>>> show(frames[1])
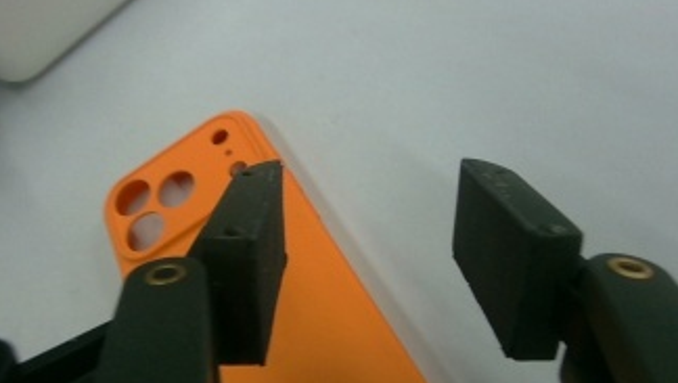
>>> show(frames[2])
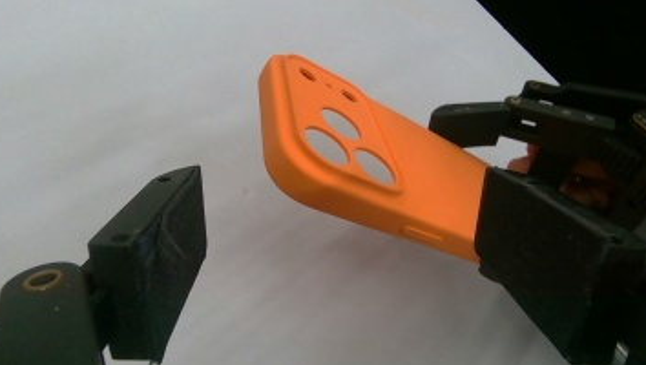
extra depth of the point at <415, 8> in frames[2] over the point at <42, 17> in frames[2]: 7 inches
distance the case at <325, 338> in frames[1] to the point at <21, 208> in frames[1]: 7 inches
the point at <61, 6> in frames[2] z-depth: 9 inches
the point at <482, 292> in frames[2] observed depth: 11 inches
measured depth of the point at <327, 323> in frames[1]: 5 inches
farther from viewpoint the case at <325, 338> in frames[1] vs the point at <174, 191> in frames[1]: the point at <174, 191> in frames[1]
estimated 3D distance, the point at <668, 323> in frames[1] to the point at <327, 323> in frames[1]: 4 inches
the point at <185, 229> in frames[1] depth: 7 inches
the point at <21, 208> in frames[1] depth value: 9 inches
